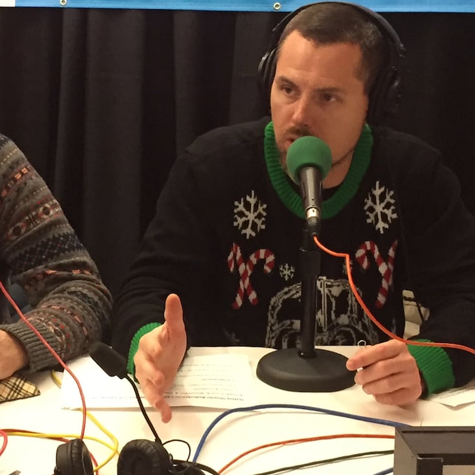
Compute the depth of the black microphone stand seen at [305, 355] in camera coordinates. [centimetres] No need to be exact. It's 207 cm away.
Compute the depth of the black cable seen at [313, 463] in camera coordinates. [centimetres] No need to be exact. It's 175 cm away.
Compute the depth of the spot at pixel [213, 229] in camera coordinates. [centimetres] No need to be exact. It's 243 cm away.
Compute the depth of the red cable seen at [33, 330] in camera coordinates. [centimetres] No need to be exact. It's 207 cm away.
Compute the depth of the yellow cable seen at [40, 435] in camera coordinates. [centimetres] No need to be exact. It's 183 cm away.
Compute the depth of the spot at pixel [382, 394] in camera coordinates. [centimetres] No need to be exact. It's 192 cm away.
